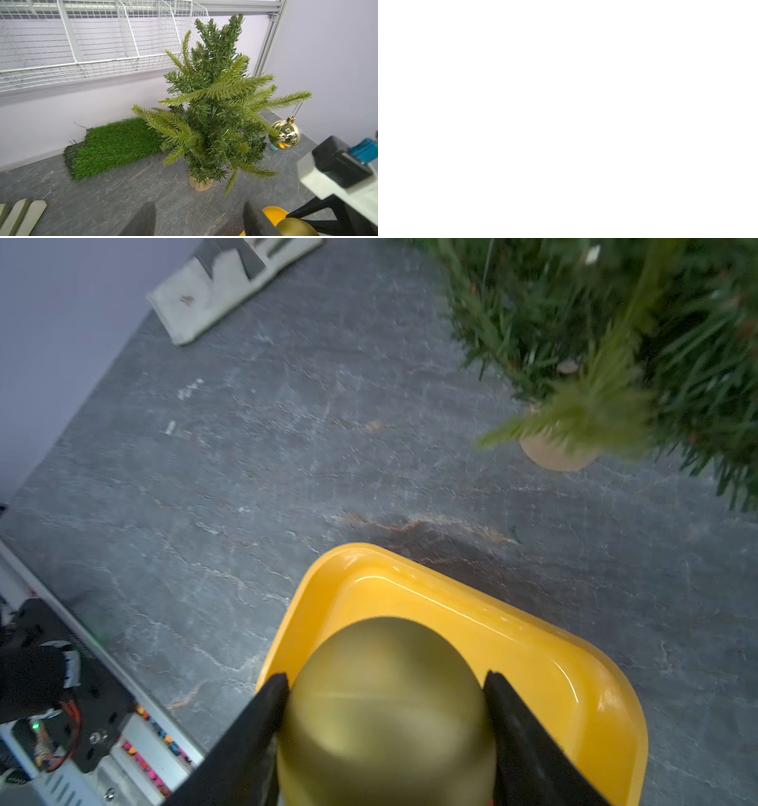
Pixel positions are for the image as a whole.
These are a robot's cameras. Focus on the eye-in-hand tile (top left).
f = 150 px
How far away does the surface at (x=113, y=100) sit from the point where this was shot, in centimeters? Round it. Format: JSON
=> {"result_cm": 56}
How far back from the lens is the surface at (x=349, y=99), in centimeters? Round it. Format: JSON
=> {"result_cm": 54}
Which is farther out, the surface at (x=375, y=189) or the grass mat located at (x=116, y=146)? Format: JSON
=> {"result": "grass mat located at (x=116, y=146)"}
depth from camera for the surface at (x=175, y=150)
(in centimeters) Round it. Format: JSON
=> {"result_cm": 28}
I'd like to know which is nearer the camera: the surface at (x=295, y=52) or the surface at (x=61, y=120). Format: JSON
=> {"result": "surface at (x=61, y=120)"}
